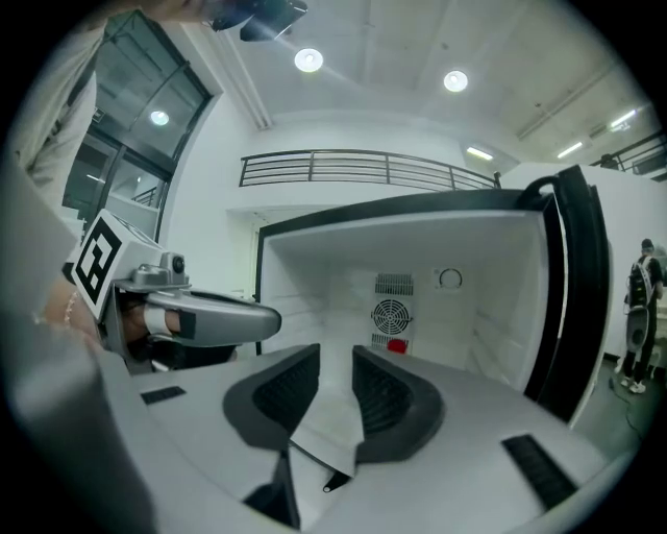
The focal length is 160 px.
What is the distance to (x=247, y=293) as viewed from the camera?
376.1cm

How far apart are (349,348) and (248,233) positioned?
4116 millimetres

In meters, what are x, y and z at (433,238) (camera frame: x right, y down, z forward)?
(0.119, -0.038, 0.171)

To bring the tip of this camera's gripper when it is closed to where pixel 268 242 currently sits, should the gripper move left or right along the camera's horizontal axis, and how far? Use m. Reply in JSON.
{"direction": "left", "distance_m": 0.113}

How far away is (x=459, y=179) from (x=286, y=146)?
402.2 centimetres

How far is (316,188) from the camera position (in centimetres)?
263.7

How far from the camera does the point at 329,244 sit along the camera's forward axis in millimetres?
257

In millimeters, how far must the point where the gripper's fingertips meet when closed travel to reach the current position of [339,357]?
359

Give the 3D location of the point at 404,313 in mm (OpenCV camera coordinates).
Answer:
(153, 96, 320)

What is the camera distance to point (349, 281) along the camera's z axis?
406mm

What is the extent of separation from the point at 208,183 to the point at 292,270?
10.432ft

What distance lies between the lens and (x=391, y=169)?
277.5cm

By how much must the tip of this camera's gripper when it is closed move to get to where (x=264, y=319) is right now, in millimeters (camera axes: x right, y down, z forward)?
(-50, -13, 10)

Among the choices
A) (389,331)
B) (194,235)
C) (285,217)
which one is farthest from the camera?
(285,217)

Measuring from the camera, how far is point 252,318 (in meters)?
0.11

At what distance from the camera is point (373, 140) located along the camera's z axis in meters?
2.87

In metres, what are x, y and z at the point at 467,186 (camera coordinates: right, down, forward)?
(3.084, -1.938, 2.753)

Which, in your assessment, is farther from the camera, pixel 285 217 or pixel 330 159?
pixel 285 217

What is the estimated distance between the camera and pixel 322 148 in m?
2.89

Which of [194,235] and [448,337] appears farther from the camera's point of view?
[194,235]

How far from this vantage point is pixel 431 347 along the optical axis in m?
0.28

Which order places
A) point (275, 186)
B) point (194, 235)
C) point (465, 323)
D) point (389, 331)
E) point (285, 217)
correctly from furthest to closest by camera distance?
point (285, 217), point (275, 186), point (194, 235), point (389, 331), point (465, 323)

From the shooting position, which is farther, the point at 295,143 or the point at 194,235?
the point at 295,143

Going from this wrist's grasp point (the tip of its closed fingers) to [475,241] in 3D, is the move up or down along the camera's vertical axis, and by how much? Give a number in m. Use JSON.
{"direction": "up", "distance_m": 0.087}

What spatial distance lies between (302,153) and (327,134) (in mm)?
814

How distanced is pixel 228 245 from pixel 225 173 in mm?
1487

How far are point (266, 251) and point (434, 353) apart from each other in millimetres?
394
